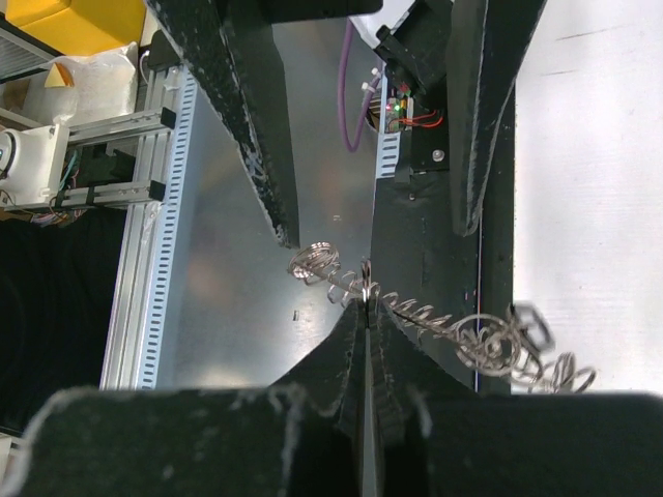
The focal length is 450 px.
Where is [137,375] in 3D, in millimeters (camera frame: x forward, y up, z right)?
(706, -194, -294)

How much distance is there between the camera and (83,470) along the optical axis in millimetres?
31

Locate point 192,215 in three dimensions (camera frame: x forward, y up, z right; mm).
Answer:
(712, 50, -213)

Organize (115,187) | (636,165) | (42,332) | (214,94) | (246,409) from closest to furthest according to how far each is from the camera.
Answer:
(246,409), (214,94), (636,165), (115,187), (42,332)

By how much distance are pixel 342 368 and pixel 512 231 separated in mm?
426

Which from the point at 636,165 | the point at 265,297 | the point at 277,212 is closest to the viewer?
the point at 277,212

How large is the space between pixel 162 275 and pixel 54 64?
228.6 cm

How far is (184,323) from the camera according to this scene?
679 millimetres

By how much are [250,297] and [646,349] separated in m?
0.467

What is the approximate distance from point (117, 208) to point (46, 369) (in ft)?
1.169

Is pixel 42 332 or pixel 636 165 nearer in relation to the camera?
pixel 636 165

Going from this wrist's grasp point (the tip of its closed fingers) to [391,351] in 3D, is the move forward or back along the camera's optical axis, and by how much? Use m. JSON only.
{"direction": "back", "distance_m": 0.054}

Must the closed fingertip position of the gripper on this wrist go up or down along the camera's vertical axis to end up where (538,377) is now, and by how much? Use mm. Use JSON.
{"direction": "down", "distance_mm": 108}

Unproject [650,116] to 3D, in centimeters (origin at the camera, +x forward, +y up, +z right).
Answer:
(41.4, 13.1, 31.6)

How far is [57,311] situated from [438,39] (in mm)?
880

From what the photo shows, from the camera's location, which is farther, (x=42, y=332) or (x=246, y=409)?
(x=42, y=332)

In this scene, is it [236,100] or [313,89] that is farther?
[313,89]

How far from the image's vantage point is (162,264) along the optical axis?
72.4 cm

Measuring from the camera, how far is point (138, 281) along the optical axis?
2.442ft

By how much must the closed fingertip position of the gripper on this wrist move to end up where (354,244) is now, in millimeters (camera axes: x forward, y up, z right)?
(405, 23, 18)

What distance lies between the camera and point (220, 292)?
654 millimetres

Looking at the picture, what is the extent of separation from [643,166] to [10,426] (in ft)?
3.626

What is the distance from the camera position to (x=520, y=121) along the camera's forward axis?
0.480 metres

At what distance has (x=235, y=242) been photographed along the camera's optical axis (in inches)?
25.85

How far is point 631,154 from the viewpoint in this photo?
0.416 meters

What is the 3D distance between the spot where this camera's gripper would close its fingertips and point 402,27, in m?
0.369

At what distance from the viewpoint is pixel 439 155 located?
1.666 feet
